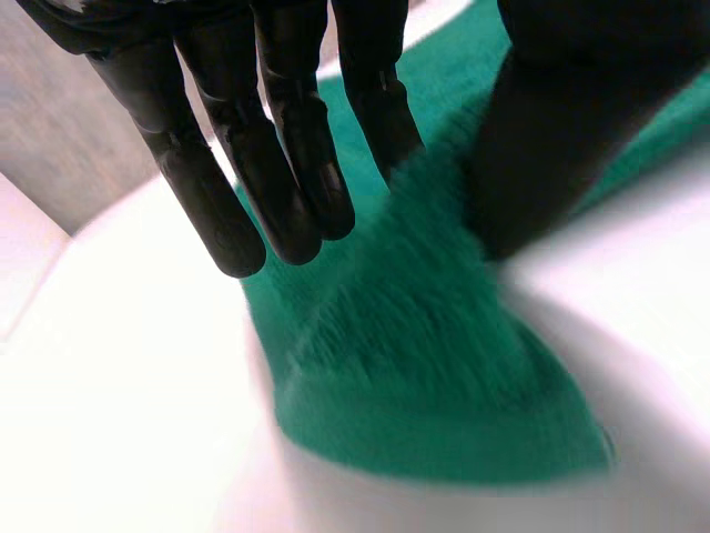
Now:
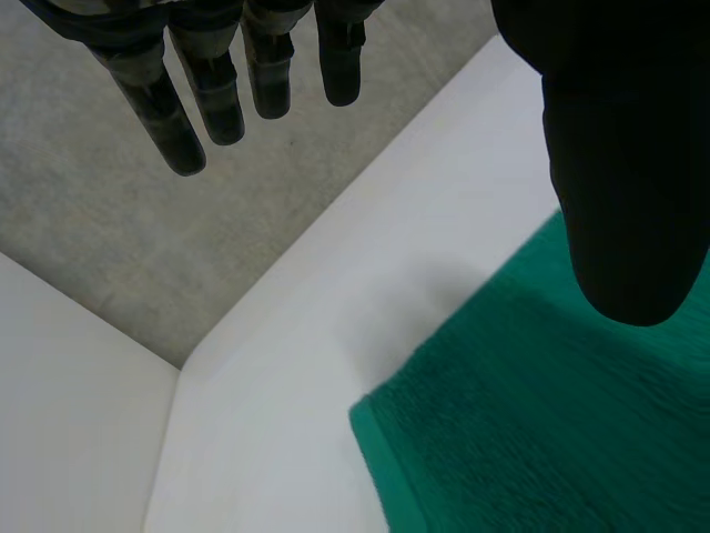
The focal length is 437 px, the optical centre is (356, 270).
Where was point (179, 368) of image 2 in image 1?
[70, 234]
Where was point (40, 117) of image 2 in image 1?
out of view
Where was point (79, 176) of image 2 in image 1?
out of view
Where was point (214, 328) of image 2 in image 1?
[119, 201]
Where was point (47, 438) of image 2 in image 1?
out of view
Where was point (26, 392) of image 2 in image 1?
out of view
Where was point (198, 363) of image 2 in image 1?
[93, 230]
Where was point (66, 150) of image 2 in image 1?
out of view
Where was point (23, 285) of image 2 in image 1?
out of view
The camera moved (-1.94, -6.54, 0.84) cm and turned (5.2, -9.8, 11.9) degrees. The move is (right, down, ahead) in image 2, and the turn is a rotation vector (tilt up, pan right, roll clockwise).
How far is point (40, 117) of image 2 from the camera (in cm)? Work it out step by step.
Same point in image 1: out of view, so can't triangulate
Estimated depth ≈ 51.8 cm
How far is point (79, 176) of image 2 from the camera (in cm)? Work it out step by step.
Same point in image 1: out of view, so can't triangulate
Estimated depth ≈ 54.7 cm
